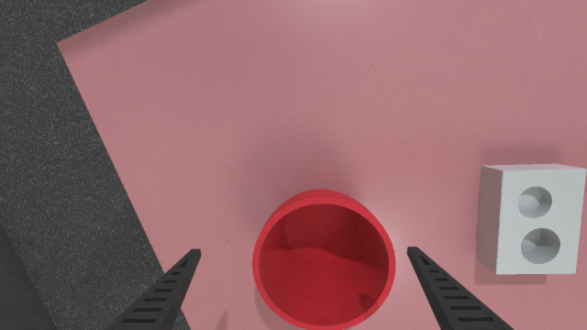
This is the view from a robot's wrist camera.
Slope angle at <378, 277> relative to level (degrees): 87 degrees
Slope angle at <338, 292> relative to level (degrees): 81 degrees
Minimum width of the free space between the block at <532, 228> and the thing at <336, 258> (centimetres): 10.4 centimetres
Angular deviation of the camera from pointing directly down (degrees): 8 degrees
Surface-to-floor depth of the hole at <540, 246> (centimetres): 2.2 centimetres
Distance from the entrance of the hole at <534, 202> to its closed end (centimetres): 1.2 centimetres
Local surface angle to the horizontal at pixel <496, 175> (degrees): 90 degrees
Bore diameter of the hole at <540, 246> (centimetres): 3.3 centimetres
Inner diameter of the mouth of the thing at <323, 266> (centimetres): 9.4 centimetres
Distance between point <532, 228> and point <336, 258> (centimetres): 17.1 centimetres
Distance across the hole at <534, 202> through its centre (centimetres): 2.8 centimetres
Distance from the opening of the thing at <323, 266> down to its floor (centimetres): 7.5 centimetres
